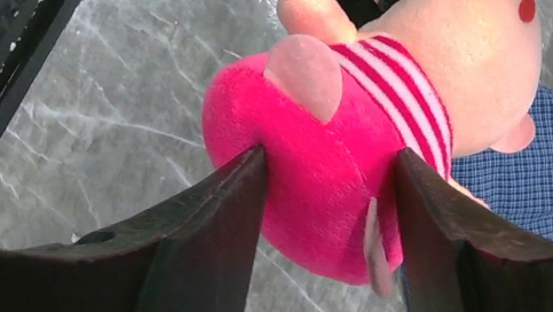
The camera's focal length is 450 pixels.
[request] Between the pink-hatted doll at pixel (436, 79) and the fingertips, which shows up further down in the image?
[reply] The fingertips.
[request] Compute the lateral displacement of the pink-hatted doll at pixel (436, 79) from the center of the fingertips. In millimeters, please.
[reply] Right by 39 mm.
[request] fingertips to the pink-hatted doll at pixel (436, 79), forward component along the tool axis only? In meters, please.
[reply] 0.033 m.
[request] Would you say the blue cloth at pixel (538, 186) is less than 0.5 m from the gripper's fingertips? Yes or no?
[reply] Yes.
